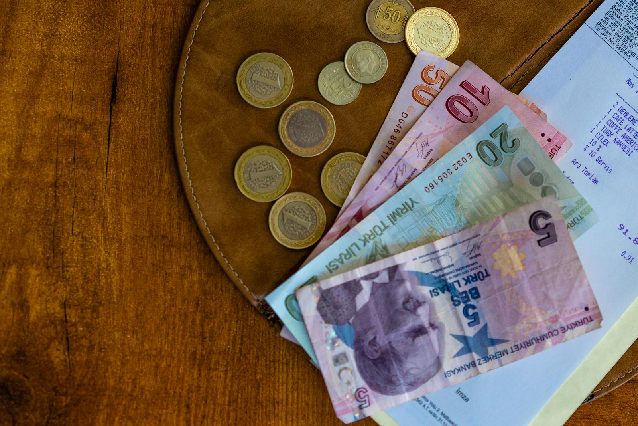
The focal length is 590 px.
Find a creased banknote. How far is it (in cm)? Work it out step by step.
Location: (445, 206)
Endpoints: (266, 298), (547, 155)
Apparent size = sqrt((547 - 266)**2 + (298 - 155)**2) = 315 px
Actual size ~ 14.5 cm
Depth = focal length * actual size / apparent size = 590 * 14.5 / 315 = 27.2 cm
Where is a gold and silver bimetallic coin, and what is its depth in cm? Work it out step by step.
Location: (296, 220)
Endpoints: (270, 228), (325, 211)
Apparent size = sqrt((325 - 270)**2 + (228 - 211)**2) = 58 px
Actual size ~ 2.6 cm
Depth = focal length * actual size / apparent size = 590 * 2.6 / 58 = 26.4 cm
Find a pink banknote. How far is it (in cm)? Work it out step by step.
Location: (443, 137)
Endpoints: (306, 262), (514, 95)
Apparent size = sqrt((514 - 306)**2 + (262 - 95)**2) = 267 px
Actual size ~ 12.5 cm
Depth = focal length * actual size / apparent size = 590 * 12.5 / 267 = 27.6 cm
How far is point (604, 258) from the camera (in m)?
0.28
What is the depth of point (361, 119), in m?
0.27
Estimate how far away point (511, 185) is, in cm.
27.2
